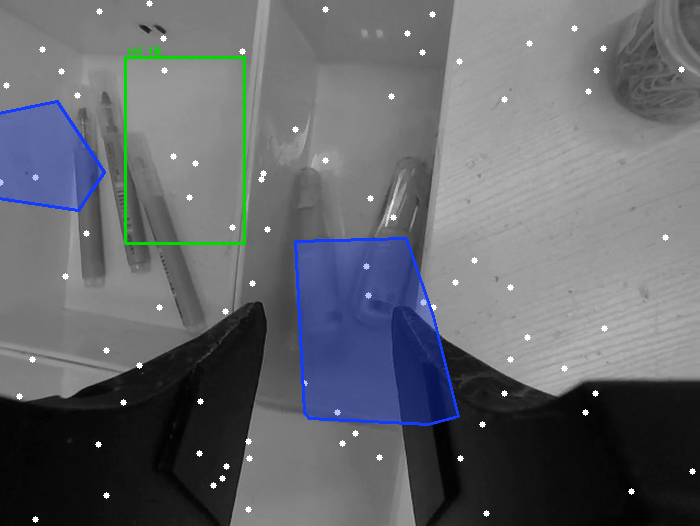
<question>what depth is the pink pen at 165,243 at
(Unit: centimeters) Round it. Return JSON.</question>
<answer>{"result_cm": 24}</answer>
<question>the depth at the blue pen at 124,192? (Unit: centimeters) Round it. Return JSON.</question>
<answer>{"result_cm": 24}</answer>
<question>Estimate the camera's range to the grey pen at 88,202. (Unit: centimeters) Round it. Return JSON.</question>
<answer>{"result_cm": 25}</answer>
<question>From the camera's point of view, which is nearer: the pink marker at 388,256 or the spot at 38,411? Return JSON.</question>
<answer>{"result": "spot at 38,411"}</answer>
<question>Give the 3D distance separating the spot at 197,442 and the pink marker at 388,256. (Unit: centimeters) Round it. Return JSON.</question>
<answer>{"result_cm": 15}</answer>
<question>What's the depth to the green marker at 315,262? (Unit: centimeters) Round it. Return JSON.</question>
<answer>{"result_cm": 22}</answer>
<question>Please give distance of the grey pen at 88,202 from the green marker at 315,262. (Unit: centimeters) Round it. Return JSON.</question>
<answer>{"result_cm": 14}</answer>
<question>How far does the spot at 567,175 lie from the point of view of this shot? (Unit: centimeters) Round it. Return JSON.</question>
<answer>{"result_cm": 21}</answer>
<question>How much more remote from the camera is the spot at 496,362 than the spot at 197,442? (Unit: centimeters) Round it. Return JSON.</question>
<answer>{"result_cm": 15}</answer>
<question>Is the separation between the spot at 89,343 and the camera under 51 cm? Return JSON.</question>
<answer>{"result": true}</answer>
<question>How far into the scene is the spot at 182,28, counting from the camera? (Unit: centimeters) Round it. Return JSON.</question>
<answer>{"result_cm": 21}</answer>
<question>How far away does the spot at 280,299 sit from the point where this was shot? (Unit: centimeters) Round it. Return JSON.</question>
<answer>{"result_cm": 22}</answer>
